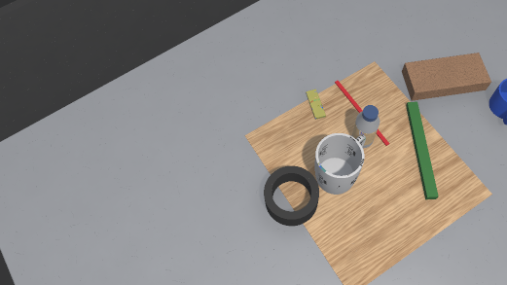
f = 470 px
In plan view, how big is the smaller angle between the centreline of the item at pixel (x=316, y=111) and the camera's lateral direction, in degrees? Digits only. 76
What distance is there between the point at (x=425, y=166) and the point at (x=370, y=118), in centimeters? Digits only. 17.1
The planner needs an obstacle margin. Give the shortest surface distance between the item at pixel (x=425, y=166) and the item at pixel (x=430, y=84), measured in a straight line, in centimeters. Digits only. 1.2
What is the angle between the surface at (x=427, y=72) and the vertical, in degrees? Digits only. 90
